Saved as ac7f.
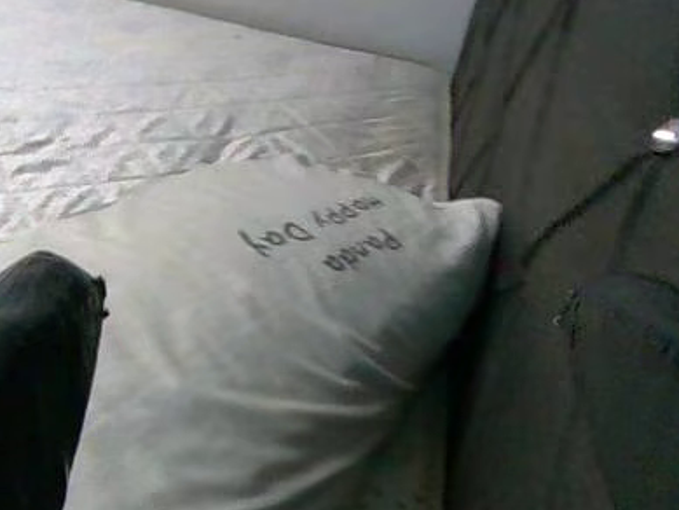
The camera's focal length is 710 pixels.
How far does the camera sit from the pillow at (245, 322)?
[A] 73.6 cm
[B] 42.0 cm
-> B
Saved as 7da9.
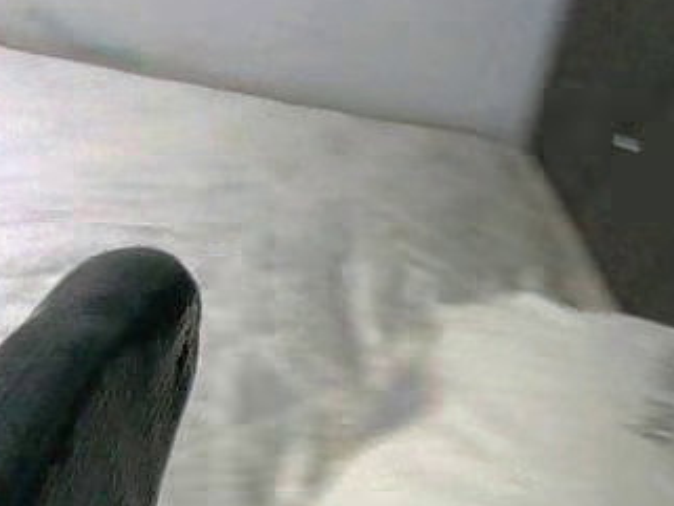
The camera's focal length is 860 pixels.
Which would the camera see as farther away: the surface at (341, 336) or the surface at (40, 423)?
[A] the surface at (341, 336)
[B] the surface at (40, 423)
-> A
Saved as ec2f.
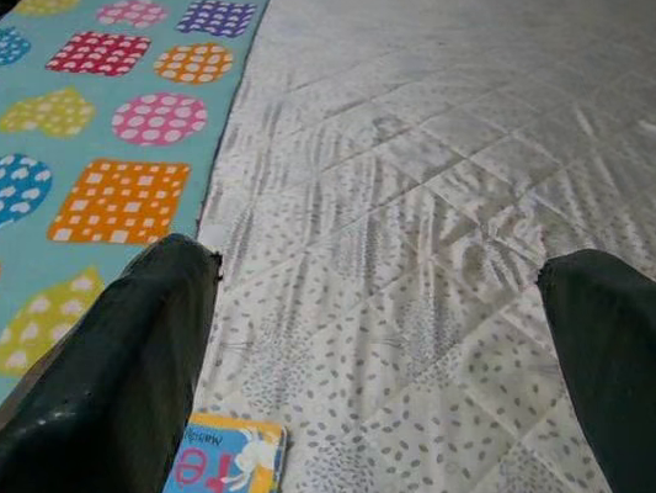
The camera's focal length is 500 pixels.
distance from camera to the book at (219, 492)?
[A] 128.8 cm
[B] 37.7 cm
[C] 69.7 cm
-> B
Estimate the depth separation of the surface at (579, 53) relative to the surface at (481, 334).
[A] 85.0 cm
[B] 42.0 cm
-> B
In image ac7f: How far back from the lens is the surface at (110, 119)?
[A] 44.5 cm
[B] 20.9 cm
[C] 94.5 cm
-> C
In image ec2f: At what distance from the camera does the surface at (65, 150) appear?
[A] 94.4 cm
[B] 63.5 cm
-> B
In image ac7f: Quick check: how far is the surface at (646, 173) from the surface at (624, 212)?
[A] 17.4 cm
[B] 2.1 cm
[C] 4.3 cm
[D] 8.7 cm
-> B
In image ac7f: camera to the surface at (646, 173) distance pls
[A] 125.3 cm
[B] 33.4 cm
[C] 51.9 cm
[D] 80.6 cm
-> B
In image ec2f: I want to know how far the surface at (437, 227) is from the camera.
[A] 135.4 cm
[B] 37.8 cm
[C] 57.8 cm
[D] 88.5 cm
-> C
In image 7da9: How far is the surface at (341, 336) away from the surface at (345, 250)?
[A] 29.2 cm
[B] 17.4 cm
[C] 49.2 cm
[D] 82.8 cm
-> B
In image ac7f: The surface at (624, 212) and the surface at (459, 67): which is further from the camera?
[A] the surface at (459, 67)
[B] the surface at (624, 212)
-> A
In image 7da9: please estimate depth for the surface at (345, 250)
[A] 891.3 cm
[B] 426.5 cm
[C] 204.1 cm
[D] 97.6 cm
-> D
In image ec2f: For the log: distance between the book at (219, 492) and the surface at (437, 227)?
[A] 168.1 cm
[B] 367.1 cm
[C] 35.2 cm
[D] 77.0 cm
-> C
